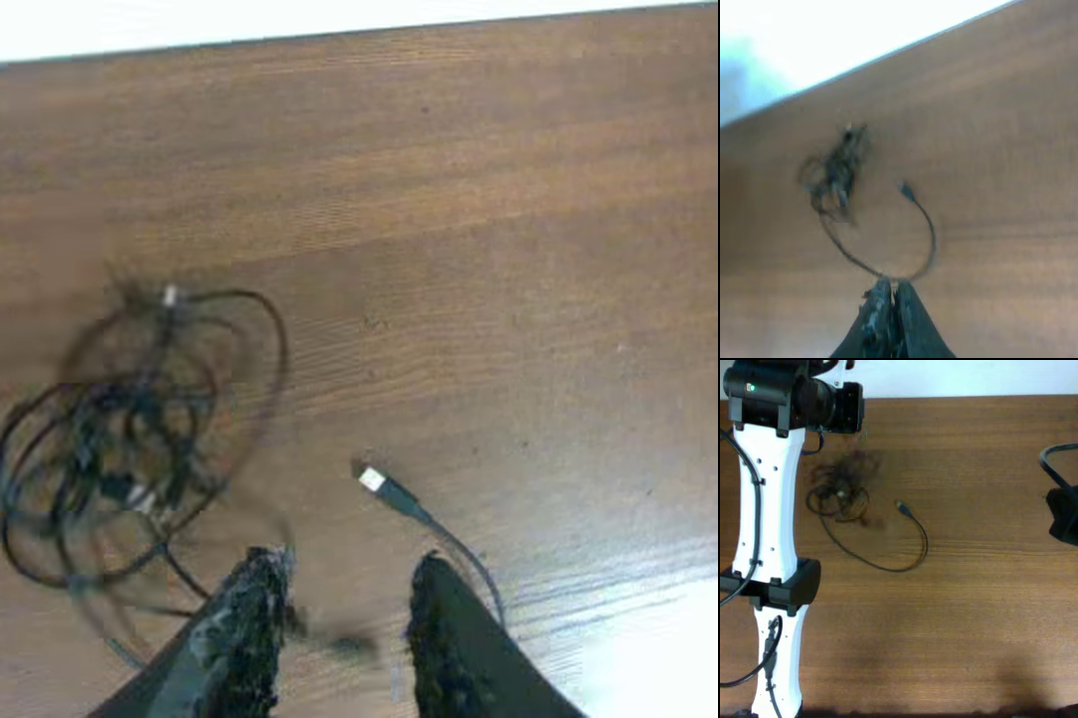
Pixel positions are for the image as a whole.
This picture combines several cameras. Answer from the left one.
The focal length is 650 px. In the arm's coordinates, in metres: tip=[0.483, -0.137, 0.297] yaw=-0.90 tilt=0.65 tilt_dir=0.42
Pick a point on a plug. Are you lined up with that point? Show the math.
Plug: pixel (374, 479)
Spot straight below the gripper: (266, 502)
Gap right in the image ≈ 0.066 m
Gap up in the image ≈ 0.014 m
Image right, in the arm's axes = (cos(yaw), sin(yaw)) = (cos(-0.90), sin(-0.90)) = (0.622, -0.783)
Image up, in the arm's axes = (-sin(yaw), cos(yaw)) = (0.783, 0.622)
Move = gap right × image right + gap up × image up = 0.066 × (0.622, -0.783) + 0.014 × (0.783, 0.622) = (0.052, -0.043) m
Goal = tip + move = (0.483, -0.137) + (0.052, -0.043) = (0.535, -0.180) m
Distance to move = √(0.052² + (-0.043)²) = 0.067 m
Lined up (within 0.02 m)? 0.067 ≥ 0.02, so no
